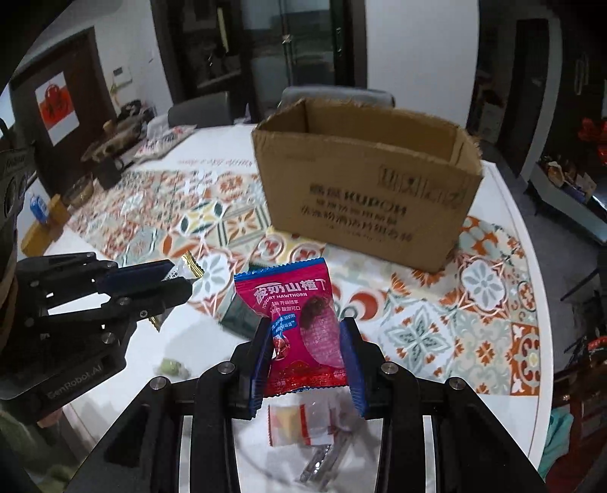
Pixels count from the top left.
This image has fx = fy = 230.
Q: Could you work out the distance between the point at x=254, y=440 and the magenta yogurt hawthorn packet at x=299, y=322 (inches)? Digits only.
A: 6.2
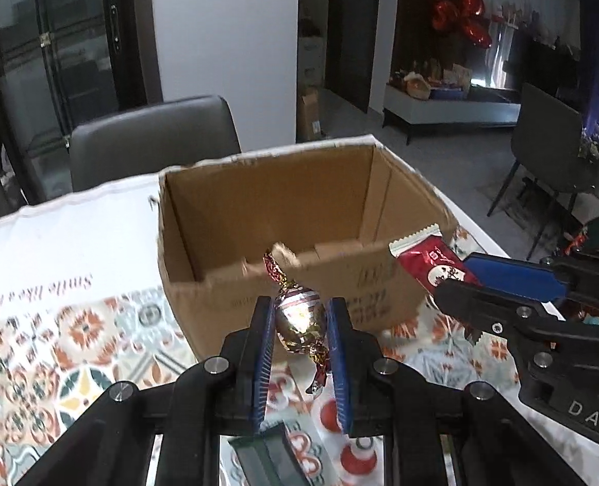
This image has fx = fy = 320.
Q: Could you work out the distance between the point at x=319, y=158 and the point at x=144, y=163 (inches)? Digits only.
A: 17.2
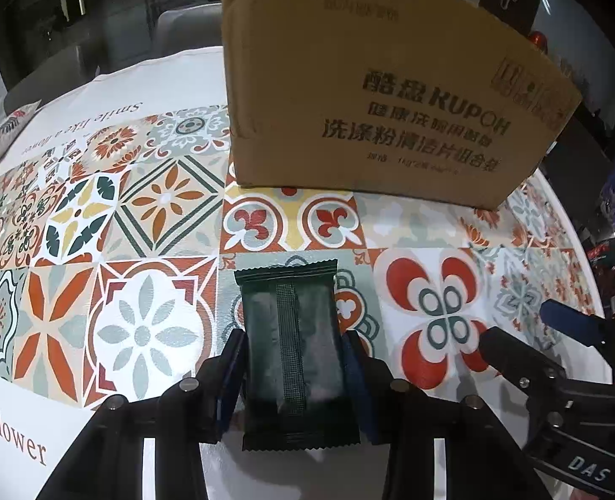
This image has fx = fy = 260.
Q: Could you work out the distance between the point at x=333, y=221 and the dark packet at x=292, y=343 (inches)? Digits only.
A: 3.4
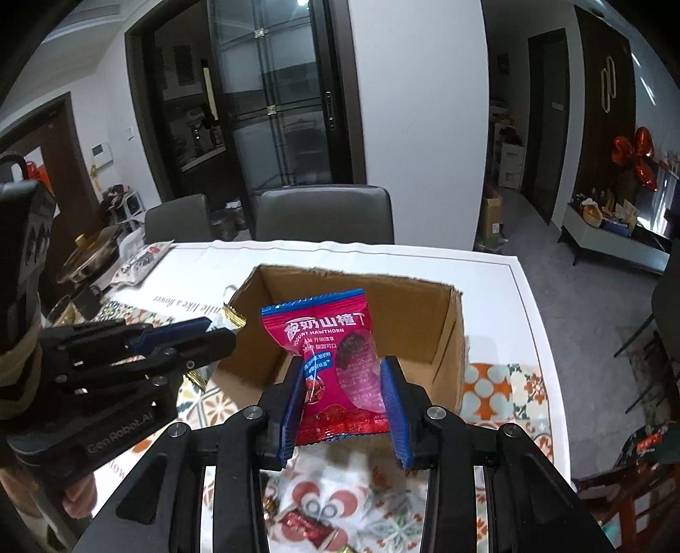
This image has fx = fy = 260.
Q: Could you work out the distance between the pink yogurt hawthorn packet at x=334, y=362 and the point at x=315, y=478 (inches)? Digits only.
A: 9.1
